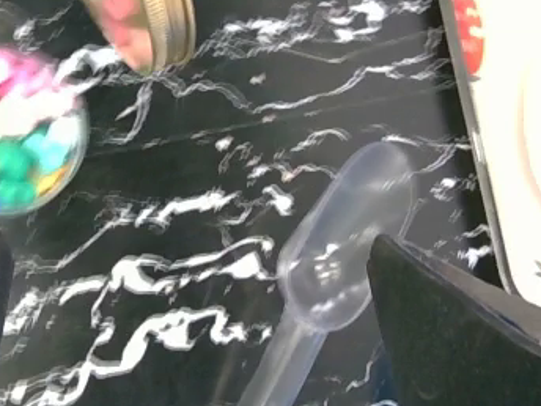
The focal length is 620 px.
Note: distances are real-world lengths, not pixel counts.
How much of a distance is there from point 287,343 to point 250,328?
1.43 inches

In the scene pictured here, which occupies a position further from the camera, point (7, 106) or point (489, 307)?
point (7, 106)

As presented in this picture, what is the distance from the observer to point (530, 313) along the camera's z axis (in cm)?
9.9

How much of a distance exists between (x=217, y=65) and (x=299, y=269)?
0.457ft

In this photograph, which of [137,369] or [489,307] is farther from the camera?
[137,369]

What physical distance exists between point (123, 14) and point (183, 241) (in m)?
0.228

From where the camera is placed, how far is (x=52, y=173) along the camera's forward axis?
0.307 metres

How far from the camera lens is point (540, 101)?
454 mm

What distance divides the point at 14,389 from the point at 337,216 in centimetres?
21.7

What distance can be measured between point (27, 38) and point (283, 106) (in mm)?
169

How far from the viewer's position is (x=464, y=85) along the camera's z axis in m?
0.457

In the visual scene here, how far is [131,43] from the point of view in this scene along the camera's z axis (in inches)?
7.07

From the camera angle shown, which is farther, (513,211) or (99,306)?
(513,211)

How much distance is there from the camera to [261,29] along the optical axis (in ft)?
1.330

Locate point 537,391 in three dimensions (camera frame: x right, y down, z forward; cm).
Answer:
(3.2, 2.3, 8.1)

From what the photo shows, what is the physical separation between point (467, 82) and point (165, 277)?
256mm

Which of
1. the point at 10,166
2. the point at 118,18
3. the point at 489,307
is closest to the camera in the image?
the point at 489,307

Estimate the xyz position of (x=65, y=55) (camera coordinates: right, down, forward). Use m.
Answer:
(-0.123, -0.088, 0.355)

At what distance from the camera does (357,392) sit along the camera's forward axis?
1.427ft

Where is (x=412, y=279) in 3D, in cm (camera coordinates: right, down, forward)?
(2.7, 1.5, 12.5)

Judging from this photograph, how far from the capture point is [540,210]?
1.592 feet

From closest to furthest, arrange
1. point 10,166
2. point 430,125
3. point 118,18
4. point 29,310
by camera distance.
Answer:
point 118,18, point 10,166, point 29,310, point 430,125

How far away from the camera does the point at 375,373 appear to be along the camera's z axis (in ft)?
1.443
